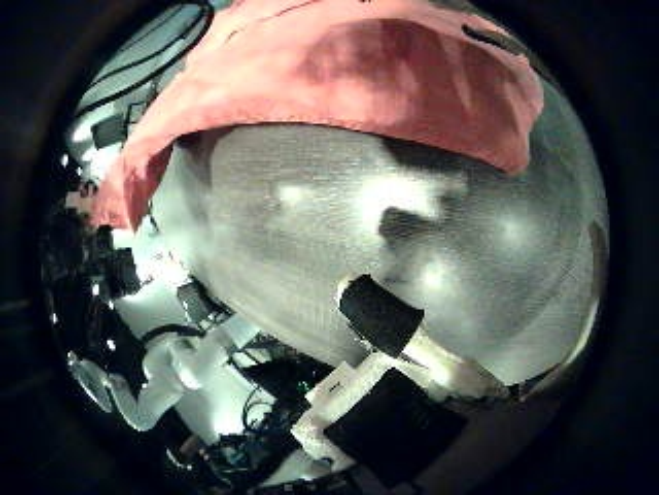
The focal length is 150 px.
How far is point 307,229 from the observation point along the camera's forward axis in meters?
0.14

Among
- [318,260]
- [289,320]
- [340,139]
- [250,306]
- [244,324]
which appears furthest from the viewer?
[244,324]

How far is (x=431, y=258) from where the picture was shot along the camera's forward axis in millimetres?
99

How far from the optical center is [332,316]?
170mm

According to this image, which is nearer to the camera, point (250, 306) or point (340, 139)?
point (340, 139)

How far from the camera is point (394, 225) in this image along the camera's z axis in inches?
4.14

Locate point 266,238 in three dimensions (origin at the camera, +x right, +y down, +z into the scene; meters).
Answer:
(-0.066, -0.006, 0.174)

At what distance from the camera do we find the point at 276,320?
9.44 inches

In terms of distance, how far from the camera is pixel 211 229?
245 mm

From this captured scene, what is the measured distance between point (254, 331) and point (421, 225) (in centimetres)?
52.8

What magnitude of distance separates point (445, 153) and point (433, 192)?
0.03 metres

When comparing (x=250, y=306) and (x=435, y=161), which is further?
(x=250, y=306)

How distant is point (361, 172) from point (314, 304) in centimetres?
14.8

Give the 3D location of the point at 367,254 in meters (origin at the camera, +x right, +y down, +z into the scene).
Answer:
(0.035, 0.009, 0.123)

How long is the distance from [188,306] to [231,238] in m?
1.68

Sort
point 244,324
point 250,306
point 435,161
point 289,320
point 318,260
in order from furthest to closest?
point 244,324, point 250,306, point 289,320, point 318,260, point 435,161

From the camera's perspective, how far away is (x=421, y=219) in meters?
0.10

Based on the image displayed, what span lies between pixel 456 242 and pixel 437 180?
4.4 cm

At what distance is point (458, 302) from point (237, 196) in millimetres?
255

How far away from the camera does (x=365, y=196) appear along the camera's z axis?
0.353ft

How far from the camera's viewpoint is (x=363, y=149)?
0.315ft

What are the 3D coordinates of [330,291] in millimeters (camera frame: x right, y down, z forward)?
(7, 50, 157)

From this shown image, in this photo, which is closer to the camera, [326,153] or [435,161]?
[435,161]
